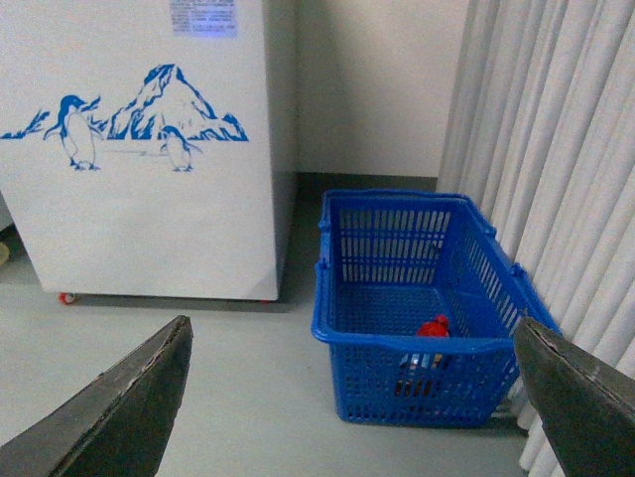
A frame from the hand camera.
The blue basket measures 33.2 centimetres across.
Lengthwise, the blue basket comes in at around 47.4 centimetres.
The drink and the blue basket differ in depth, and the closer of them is the blue basket.
